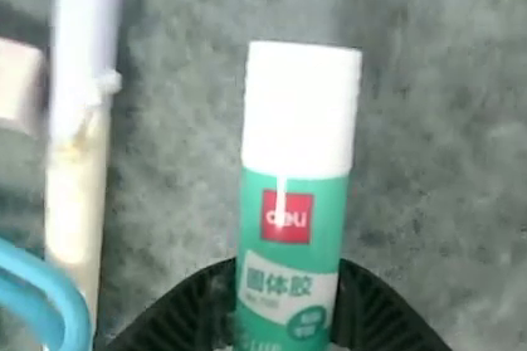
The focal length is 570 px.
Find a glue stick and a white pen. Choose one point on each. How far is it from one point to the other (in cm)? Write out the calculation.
Glue stick: pixel (287, 263), depth ~ 11.3 cm
White pen: pixel (81, 74), depth ~ 12.8 cm
Offset across the image ~ 6.2 cm
Depth offset = 12.8 - 11.3 = 1.5 cm
Straight-line distance = sqrt(offset across the image**2 + depth offset**2) = sqrt(6.2**2 + 1.5**2) = 6.4 cm
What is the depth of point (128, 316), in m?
0.15
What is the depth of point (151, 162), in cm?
14.1
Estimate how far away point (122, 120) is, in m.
0.14
